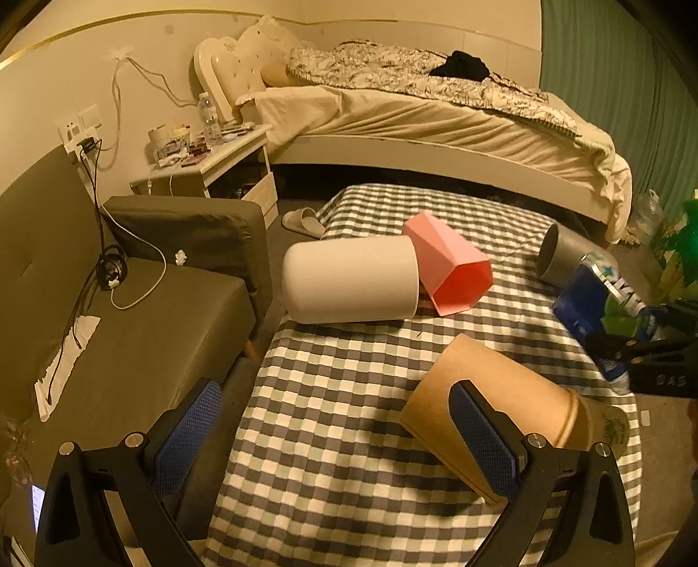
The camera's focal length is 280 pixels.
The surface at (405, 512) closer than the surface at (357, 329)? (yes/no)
Yes.
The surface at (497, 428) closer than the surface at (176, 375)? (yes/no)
Yes.
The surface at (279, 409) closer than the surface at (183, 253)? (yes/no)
Yes.
